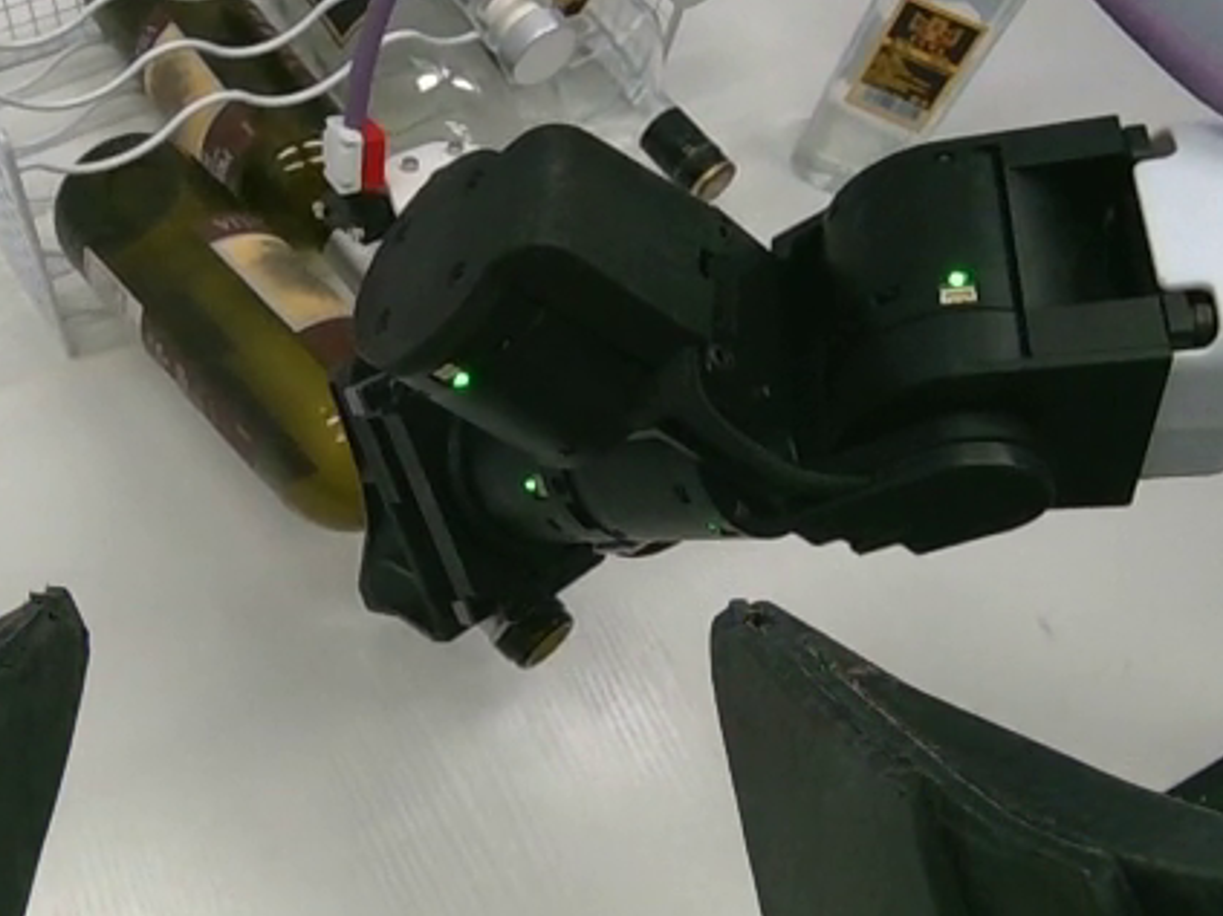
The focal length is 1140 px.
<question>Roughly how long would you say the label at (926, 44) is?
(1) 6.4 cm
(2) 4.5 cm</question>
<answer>1</answer>
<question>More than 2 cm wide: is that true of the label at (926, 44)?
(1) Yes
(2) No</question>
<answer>1</answer>
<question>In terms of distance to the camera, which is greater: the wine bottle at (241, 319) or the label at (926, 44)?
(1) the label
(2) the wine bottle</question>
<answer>1</answer>
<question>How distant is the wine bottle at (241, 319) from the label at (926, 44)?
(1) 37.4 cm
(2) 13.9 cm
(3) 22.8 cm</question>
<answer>1</answer>
